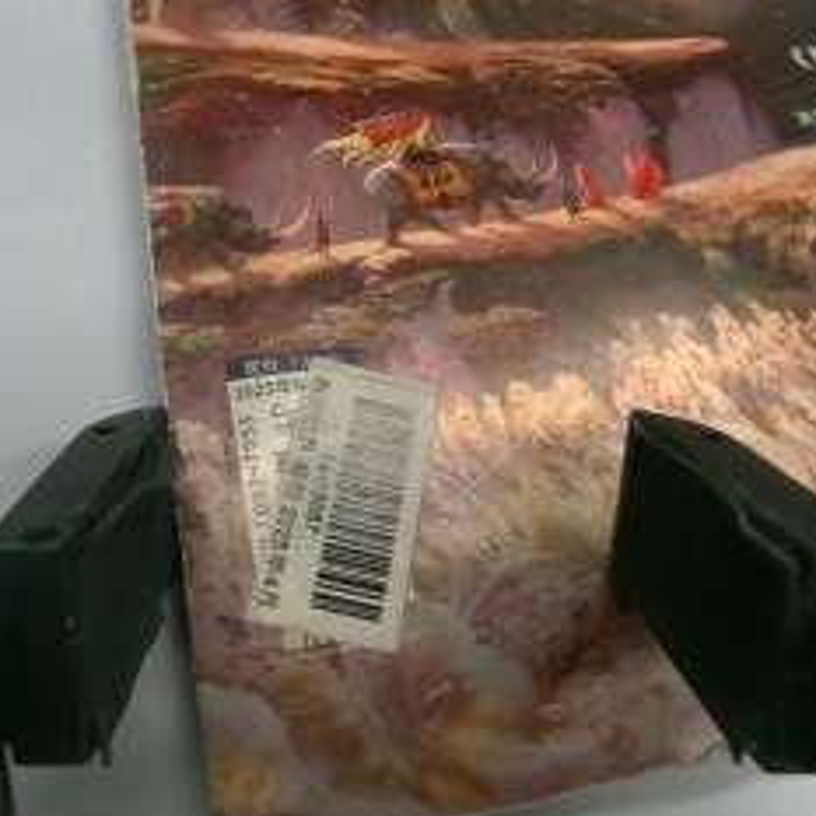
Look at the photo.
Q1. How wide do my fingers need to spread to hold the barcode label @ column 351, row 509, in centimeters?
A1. 1.8 cm

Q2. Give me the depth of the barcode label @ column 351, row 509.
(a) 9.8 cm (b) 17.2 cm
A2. (a)

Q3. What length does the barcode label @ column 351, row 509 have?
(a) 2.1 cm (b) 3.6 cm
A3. (b)

